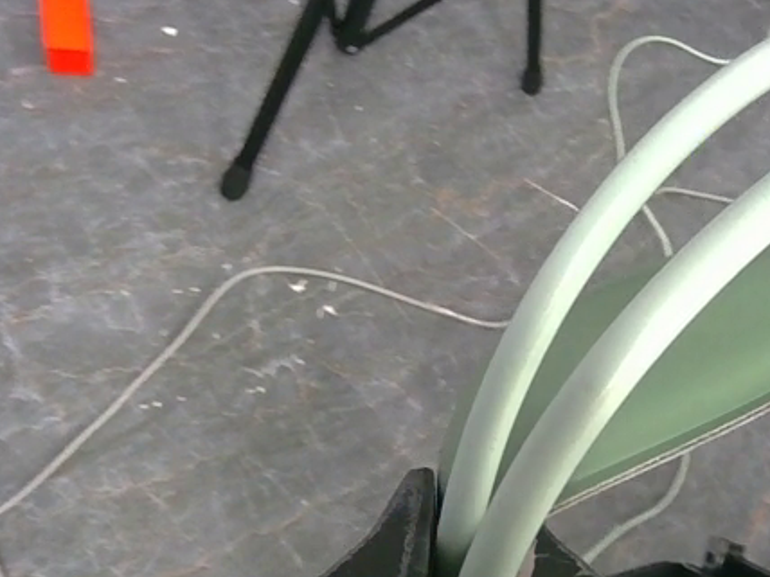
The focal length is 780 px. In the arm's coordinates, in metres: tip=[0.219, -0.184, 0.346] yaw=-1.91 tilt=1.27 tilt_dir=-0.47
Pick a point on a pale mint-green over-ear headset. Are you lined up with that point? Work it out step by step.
Pale mint-green over-ear headset: pixel (547, 446)
Spot straight below the gripper: (462, 487)
Error right in the picture ≈ -0.015 m (measured parallel to the ground, though from here the point appears right of the landing spot)
Error up in the picture ≈ -0.011 m (measured parallel to the ground, though from here the point appears above the landing spot)
Picture right, in the arm's axes = (cos(yaw), sin(yaw)) = (cos(-1.91), sin(-1.91)) = (-0.333, -0.943)
Picture up, in the arm's axes = (-sin(yaw), cos(yaw)) = (0.943, -0.333)
Move = error right × picture right + error up × picture up = -0.015 × (-0.333, -0.943) + (-0.011) × (0.943, -0.333) = (-0.005, 0.018) m
Target = tip + move = (0.219, -0.184) + (-0.005, 0.018) = (0.214, -0.166) m
Length of the move = √((-0.005)² + 0.018²) = 0.019 m
Lined up (within 0.02 m)? 0.019 < 0.02, so yes
